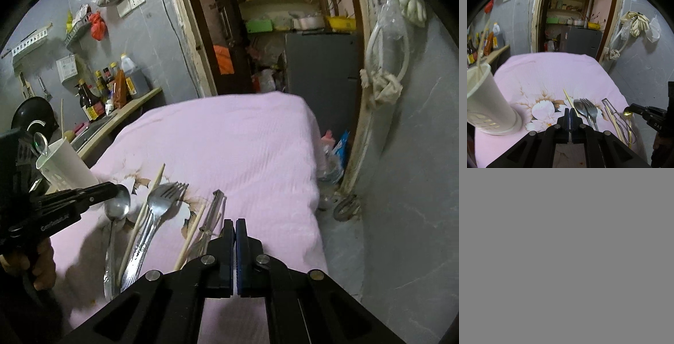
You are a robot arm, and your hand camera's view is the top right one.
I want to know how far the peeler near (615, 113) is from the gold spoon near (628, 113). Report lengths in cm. 3.7 cm
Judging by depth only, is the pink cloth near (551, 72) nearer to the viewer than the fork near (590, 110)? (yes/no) no
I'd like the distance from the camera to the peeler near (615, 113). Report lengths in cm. 18.7 cm
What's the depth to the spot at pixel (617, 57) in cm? 58.5 cm
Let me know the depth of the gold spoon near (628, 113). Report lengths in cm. 15.8 cm
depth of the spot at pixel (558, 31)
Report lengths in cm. 143.6 cm
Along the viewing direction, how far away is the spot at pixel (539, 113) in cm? 15.7 cm
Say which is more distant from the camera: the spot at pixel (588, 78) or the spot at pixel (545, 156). the spot at pixel (588, 78)
